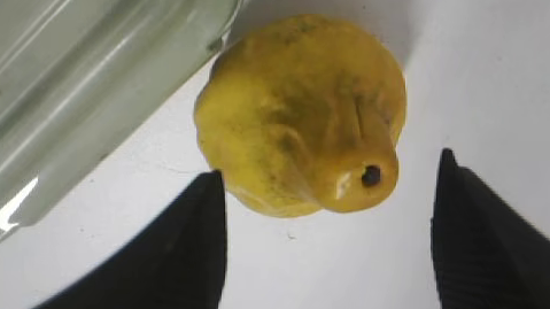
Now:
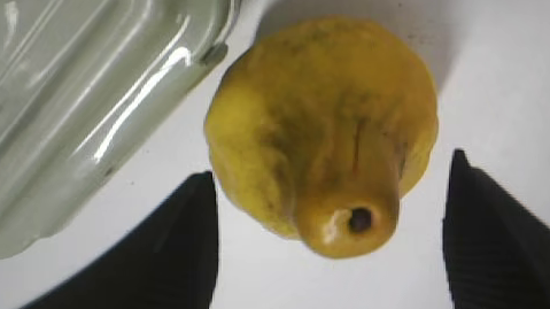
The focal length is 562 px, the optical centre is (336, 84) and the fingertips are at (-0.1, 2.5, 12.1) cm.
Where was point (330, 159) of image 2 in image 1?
[340, 128]
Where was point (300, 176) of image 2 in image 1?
[315, 142]
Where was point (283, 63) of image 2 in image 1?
[278, 52]
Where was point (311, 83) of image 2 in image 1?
[308, 68]
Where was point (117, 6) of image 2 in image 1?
out of view
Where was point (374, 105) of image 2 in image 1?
[365, 86]
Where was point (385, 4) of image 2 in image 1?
[351, 6]
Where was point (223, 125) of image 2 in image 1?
[221, 108]
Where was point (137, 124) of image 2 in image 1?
[141, 107]
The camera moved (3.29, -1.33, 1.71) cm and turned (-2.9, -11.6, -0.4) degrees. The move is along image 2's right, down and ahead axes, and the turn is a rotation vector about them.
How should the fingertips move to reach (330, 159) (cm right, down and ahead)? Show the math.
In image 1: (340, 128)
Lens distortion: small
Without the rotation = (340, 128) rotated by (2.9, 11.6, 0.4) degrees = (455, 100)
Disparity in x = 455 - 330 = 125 px
Pixels from centre = 455 - 336 = 119 px
Depth = (focal length * move right - pixels from centre * move ahead) / disparity = (562 * 3.29 - 119 * 1.71) / 125 = (1848.98 - 203.49) / 125 = 1645.49 / 125 = 13.2 cm
Right of the camera = (x - centre x) * depth / focal length = (330 - 336) * 13.2 / 562 = -0.1 cm
Down from the camera = (y - centre y) * depth / focal length = (159 - 84) * 13.2 / 562 = 1.8 cm
Offset = (right, down, depth) - fingertips = (-0.1, 1.8, 13.2) - (-0.1, 2.5, 12.1) = (0.0, -0.7, 1.1) cm
Would closing now pinch that exact spot? maybe
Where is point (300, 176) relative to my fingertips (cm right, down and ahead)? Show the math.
In image 1: (315, 142)
Lens distortion: small
Without the rotation = (315, 142) rotated by (2.9, 11.6, 0.4) degrees = (429, 114)
Disparity in x = 429 - 300 = 129 px
Pixels from centre = 429 - 336 = 93 px
Depth = (focal length * move right - pixels from centre * move ahead) / disparity = (562 * 3.29 - 93 * 1.71) / 129 = (1848.98 - 159.03) / 129 = 1689.95 / 129 = 13.1 cm
Right of the camera = (x - centre x) * depth / focal length = (300 - 336) * 13.1 / 562 = -0.8 cm
Down from the camera = (y - centre y) * depth / focal length = (176 - 84) * 13.1 / 562 = 2.1 cm
Offset = (right, down, depth) - fingertips = (-0.8, 2.1, 13.1) - (-0.1, 2.5, 12.1) = (-0.7, -0.4, 1.0) cm
Would closing now pinch that exact spot? maybe
